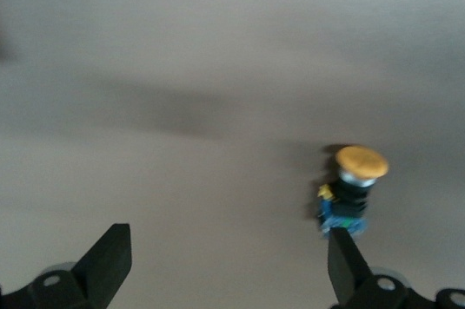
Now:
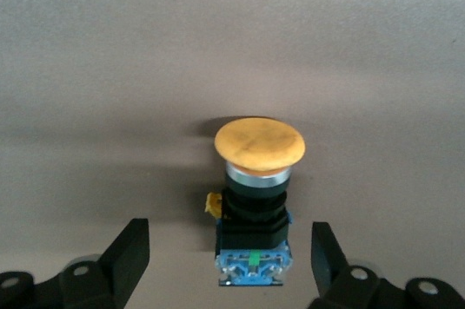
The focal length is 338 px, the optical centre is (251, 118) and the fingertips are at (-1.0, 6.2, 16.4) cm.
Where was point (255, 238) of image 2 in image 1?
[348, 212]
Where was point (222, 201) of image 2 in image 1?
[332, 189]
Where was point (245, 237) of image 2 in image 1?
[342, 212]
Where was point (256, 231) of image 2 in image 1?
[349, 209]
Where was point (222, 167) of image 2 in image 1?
[337, 171]
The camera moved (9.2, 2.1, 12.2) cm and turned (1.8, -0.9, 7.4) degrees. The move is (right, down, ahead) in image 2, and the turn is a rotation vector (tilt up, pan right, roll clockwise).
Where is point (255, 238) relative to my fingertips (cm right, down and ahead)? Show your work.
In image 1: (348, 212)
Lens distortion: small
With the camera's turn undone = (348, 212) rotated by (-1.8, 0.9, -7.4) degrees = (367, 210)
Parallax in x = 367 - 255 = 112 px
Pixels from centre = 367 - 251 = 116 px
Depth = (focal length * move right - pixels from centre * move ahead) / parallax = (338 * 9.2 - 116 * 12.2) / 112 = (3109.6 - 1415.2) / 112 = 1694.4 / 112 = 15.1 cm
Right of the camera = (x - centre x) * depth / focal length = (255 - 251) * 15.1 / 338 = 0.2 cm
Down from the camera = (y - centre y) * depth / focal length = (238 - 118) * 15.1 / 338 = 5.4 cm
Offset = (right, down, depth) - fingertips = (0.2, 5.4, 15.1) - (-1.0, 6.2, 16.4) = (1.2, -0.8, -1.3) cm
Is that point where the fingertips would close? yes
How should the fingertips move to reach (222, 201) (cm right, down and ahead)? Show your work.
In image 1: (332, 189)
Lens distortion: small
With the camera's turn undone = (332, 189) rotated by (-1.8, 0.9, -7.4) degrees = (347, 189)
Parallax in x = 347 - 222 = 125 px
Pixels from centre = 347 - 251 = 96 px
Depth = (focal length * move right - pixels from centre * move ahead) / parallax = (338 * 9.2 - 96 * 12.2) / 125 = (3109.6 - 1171.2) / 125 = 1938.4 / 125 = 15.5 cm
Right of the camera = (x - centre x) * depth / focal length = (222 - 251) * 15.5 / 338 = -1.3 cm
Down from the camera = (y - centre y) * depth / focal length = (201 - 118) * 15.5 / 338 = 3.8 cm
Offset = (right, down, depth) - fingertips = (-1.3, 3.8, 15.5) - (-1.0, 6.2, 16.4) = (-0.3, -2.4, -0.9) cm
Is that point where the fingertips would close? no
